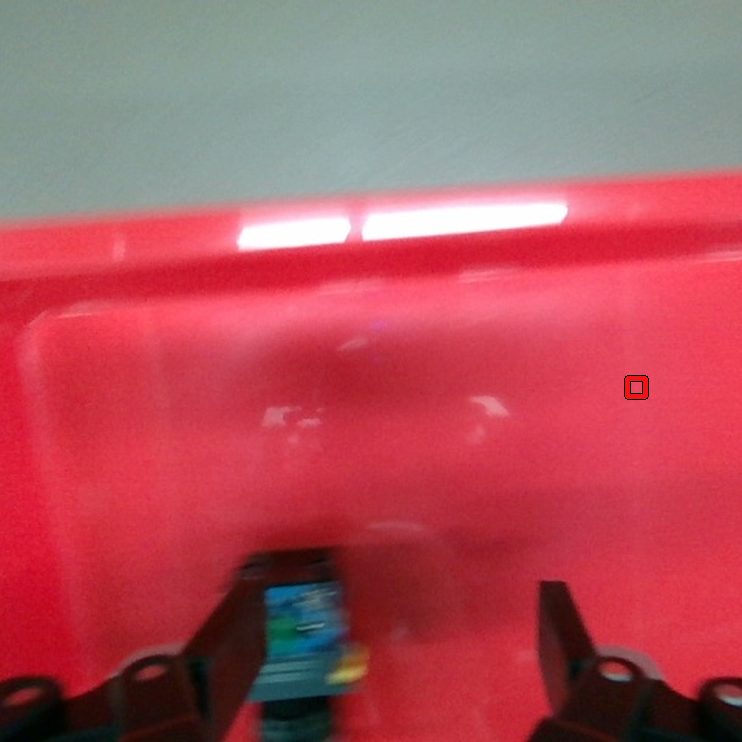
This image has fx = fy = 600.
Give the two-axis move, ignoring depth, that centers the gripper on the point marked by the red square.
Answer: 0.081 meters to the right and 0.054 meters up should do it.
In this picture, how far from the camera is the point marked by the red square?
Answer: Maybe 0.217 meters.
